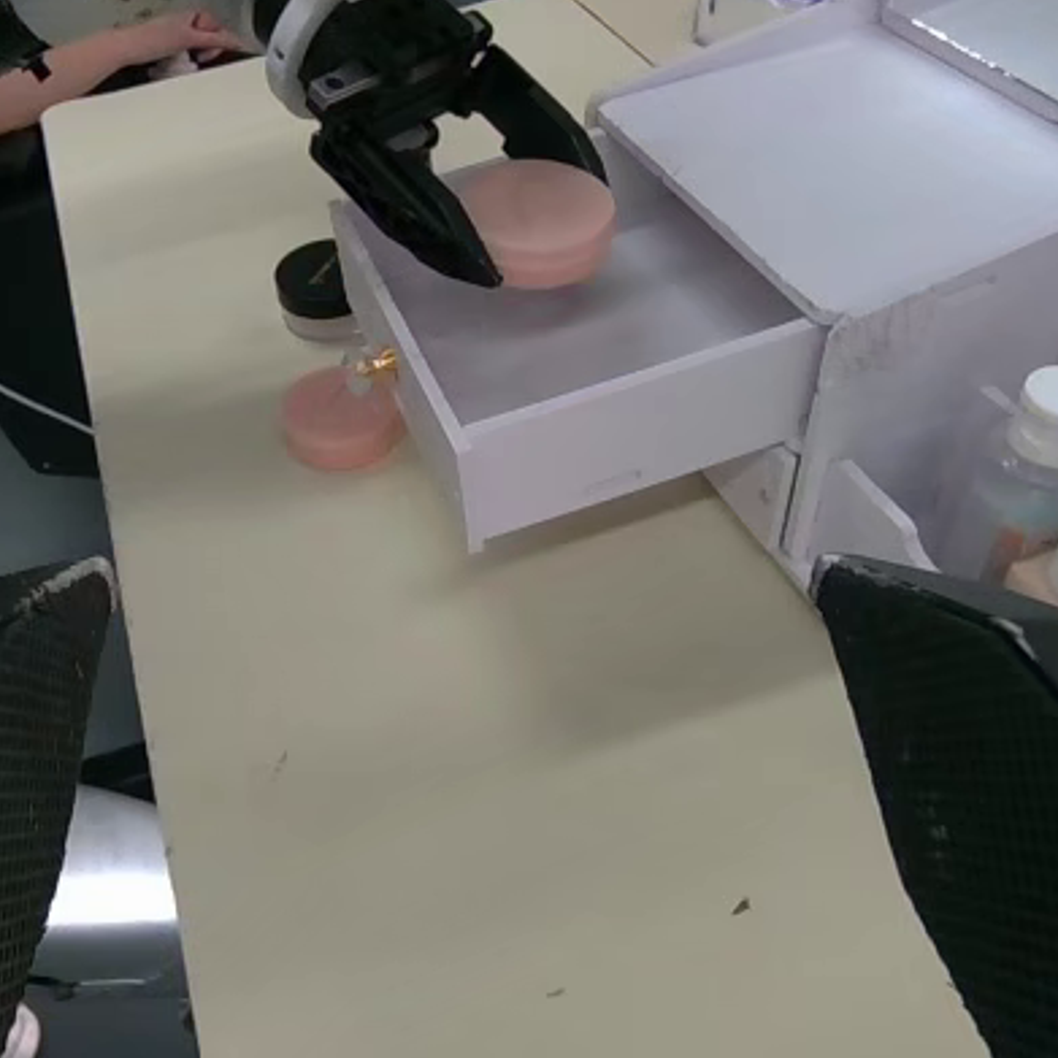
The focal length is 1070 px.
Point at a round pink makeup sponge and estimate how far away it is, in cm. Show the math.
Position in the image: (545, 215)
Edges: (477, 224), (615, 224)
Span in the image = 615 - 477 = 138 px
Physical span: about 4.5 cm
Depth = focal length * physical span / span in the image = 1070 * 4.5 / 138 = 34.9 cm
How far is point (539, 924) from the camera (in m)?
0.314
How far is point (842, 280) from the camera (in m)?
0.318
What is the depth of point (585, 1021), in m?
0.294
